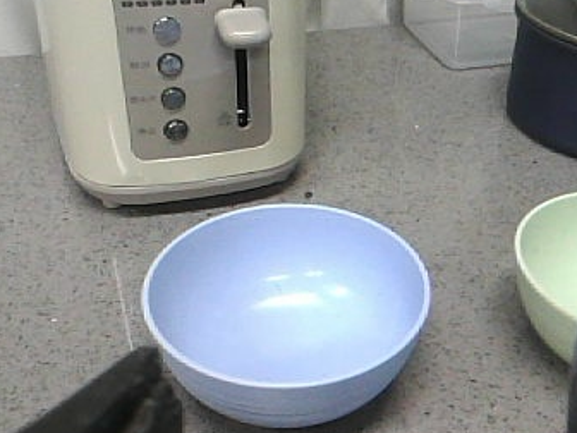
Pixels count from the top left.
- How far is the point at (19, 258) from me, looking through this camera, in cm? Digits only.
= 51.1
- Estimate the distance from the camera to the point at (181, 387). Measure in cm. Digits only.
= 42.2
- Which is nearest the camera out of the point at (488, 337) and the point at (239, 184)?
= point at (488, 337)
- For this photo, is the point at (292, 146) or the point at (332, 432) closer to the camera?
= point at (332, 432)
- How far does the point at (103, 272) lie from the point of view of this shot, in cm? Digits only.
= 49.9
